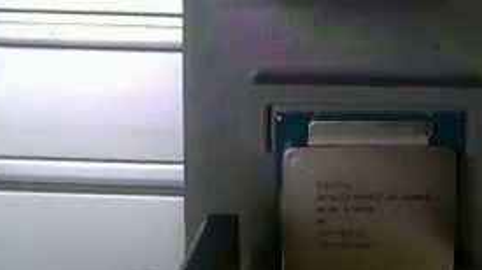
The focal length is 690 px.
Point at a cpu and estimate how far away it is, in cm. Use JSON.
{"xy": [372, 216], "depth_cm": 16.3}
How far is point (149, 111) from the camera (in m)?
0.180
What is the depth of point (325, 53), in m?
0.171
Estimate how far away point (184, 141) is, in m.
0.176
